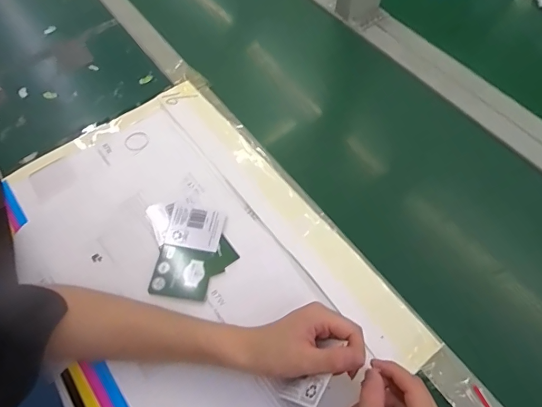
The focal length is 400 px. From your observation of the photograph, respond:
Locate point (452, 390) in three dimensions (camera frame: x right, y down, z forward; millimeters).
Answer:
(193, 199, 419)

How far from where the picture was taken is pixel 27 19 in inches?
30.32

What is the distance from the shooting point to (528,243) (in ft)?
2.112

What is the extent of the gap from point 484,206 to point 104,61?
2.382ft

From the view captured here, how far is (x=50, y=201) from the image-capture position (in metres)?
0.554

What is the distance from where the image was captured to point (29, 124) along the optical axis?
0.632 meters

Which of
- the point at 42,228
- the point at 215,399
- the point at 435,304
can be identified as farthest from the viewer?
the point at 435,304

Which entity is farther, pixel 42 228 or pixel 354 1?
pixel 354 1

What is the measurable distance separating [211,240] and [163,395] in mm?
183

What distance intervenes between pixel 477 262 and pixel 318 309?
0.423 m

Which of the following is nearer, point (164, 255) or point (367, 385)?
point (367, 385)

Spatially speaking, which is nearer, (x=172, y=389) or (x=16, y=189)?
(x=172, y=389)

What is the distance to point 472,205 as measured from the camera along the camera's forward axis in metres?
0.721

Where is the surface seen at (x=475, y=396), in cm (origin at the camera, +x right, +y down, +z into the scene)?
(21.6, 20.4, 41.9)

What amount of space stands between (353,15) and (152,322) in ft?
2.121

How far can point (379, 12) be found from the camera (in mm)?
760

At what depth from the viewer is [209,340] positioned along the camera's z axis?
1.334 ft

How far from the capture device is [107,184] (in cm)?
56.4

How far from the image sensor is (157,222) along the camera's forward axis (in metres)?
0.524

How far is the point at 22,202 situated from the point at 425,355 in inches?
21.90

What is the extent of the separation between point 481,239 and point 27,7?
38.25 inches

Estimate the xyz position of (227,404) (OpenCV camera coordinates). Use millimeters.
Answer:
(-46, 214, 422)

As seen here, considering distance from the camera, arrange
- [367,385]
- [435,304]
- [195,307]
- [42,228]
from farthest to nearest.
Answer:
[435,304]
[42,228]
[195,307]
[367,385]
